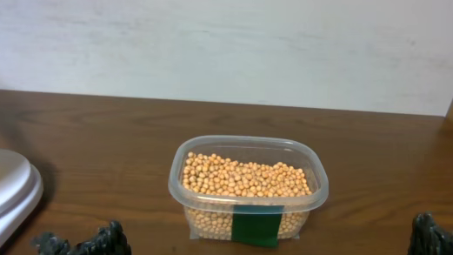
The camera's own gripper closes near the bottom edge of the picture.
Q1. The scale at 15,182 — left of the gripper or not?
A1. yes

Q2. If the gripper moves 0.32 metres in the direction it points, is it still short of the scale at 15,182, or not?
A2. no

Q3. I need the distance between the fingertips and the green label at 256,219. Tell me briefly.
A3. 0.177 metres, roughly.

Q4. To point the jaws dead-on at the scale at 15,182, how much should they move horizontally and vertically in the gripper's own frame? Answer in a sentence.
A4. Move the gripper 0.258 metres to the left and 0.080 metres down.

